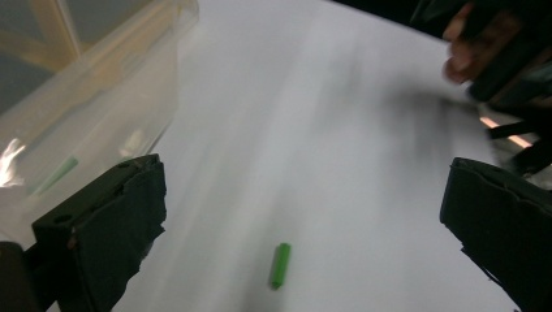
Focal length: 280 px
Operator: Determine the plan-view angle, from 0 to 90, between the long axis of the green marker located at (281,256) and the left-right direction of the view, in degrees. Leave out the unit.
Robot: 77
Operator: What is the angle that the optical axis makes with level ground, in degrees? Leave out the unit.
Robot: 52
